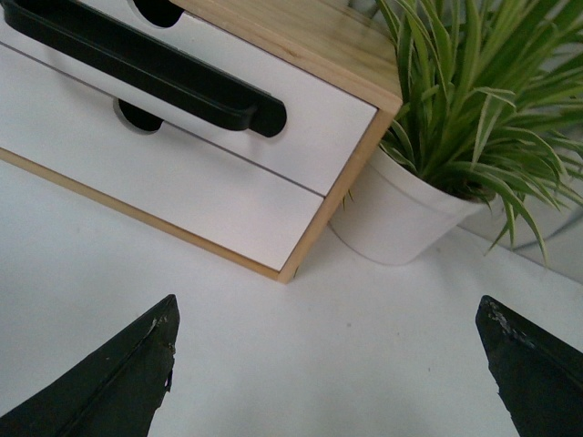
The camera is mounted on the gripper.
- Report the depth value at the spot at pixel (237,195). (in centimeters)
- 31.0 cm
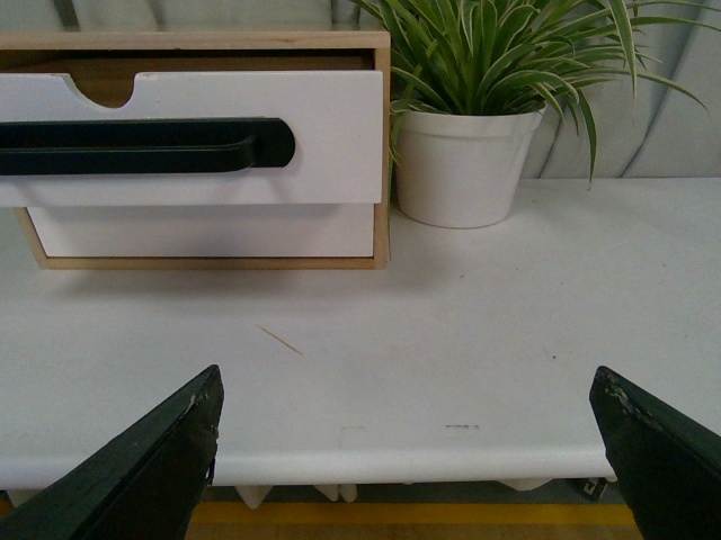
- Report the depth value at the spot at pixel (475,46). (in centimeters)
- 44.3 cm
